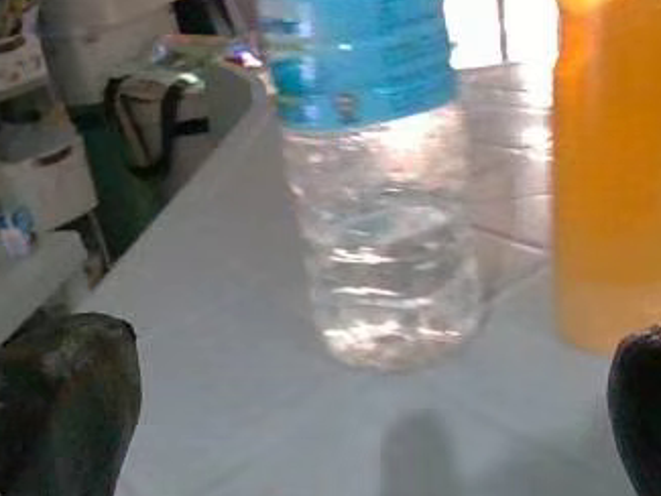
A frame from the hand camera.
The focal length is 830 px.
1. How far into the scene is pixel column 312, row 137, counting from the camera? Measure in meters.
0.269 m
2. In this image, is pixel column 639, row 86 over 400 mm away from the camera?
no
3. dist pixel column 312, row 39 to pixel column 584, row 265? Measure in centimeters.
11.9 cm
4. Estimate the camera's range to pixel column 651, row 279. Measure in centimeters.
27.7 cm
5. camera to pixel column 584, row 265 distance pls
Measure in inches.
11.2 in
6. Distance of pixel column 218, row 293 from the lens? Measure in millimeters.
400 mm
